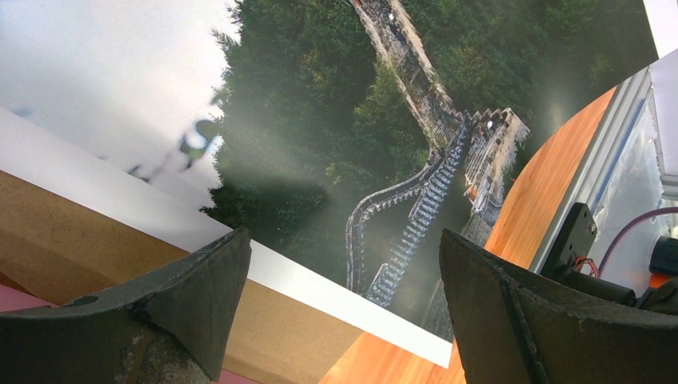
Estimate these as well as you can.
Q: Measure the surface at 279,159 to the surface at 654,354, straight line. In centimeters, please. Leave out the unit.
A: 13.3
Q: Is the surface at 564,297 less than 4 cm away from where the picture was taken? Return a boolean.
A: False
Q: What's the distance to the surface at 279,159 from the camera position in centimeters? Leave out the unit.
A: 15.3
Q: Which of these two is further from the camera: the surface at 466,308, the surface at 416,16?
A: surface at 416,16
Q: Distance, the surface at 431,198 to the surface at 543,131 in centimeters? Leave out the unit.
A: 14.0
